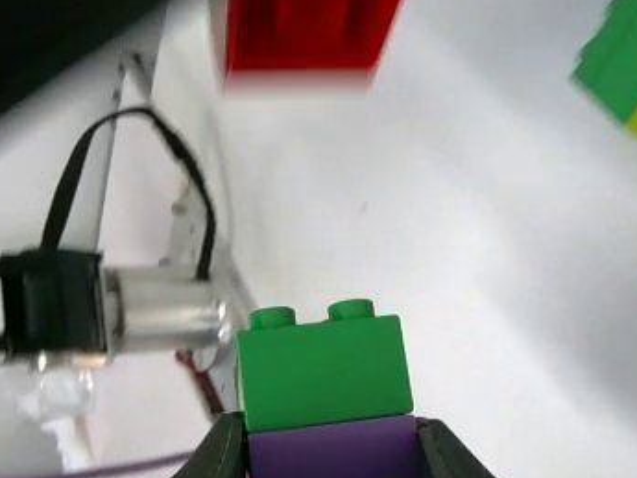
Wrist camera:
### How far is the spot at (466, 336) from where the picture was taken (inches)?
12.8 inches.

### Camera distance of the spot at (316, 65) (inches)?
5.6 inches.

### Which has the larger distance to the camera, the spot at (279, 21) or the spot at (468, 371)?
The spot at (468, 371).

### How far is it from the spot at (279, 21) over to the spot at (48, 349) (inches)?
15.2 inches.

